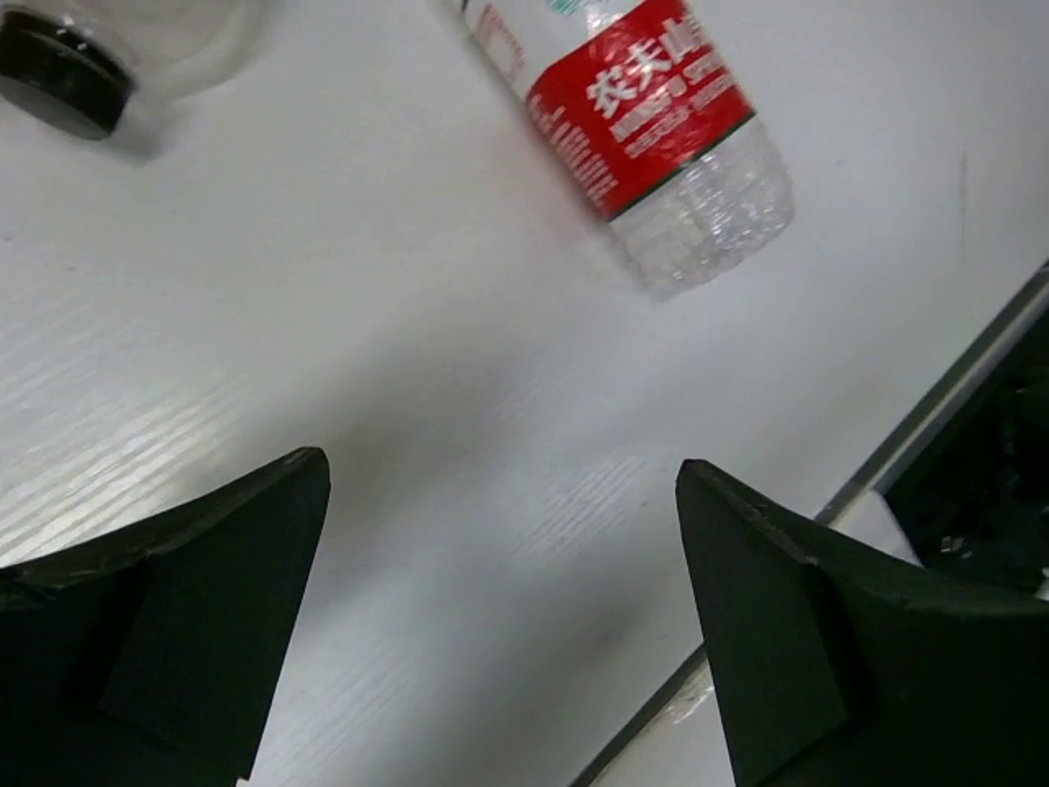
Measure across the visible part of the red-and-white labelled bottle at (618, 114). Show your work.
True span ≈ 6.2 cm
Endpoints: (558, 157), (715, 47)
Span in the image = √((715 - 558)² + (157 - 47)²) = 192 px
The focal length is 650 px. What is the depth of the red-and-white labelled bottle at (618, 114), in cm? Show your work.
Depth = focal length × true span / span in the image = 650 × 6.2 / 192 = 21.0 cm
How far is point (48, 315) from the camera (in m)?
0.188
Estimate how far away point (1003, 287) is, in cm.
34.6
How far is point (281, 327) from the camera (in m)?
0.211
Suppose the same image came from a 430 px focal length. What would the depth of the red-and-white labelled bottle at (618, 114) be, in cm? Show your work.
Depth = focal length × true span / span in the image = 430 × 6.2 / 192 = 13.9 cm
